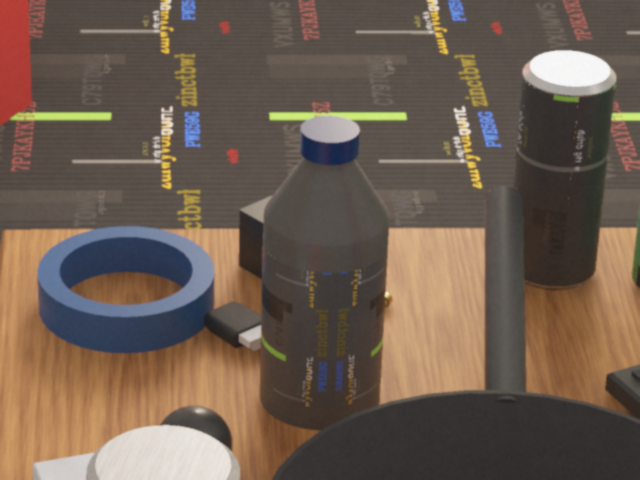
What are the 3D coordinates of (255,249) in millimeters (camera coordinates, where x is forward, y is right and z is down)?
(1363, -38, 6)

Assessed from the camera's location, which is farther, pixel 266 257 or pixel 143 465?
pixel 266 257

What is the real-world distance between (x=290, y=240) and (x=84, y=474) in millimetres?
164

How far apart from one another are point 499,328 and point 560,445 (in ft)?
0.255

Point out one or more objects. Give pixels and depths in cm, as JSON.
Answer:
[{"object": "bottle", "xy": [323, 283], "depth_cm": 119.0}]

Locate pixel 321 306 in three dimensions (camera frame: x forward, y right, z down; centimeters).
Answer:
(119.7, 0.1, 3.4)

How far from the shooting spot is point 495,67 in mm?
3138

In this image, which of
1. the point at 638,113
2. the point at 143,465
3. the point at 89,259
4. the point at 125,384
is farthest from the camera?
the point at 638,113

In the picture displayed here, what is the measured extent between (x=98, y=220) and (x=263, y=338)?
1.529m

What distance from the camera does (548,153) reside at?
1321 mm

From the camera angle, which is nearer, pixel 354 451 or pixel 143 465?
pixel 143 465

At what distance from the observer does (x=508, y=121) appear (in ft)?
9.843

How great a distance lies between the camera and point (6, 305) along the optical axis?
4.377 ft

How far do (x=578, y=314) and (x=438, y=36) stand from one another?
1.900 meters

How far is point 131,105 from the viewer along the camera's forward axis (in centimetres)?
300.5

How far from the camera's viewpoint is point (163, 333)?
50.98 inches

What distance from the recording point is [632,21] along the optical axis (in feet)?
10.768

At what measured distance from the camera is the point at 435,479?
3.890 ft
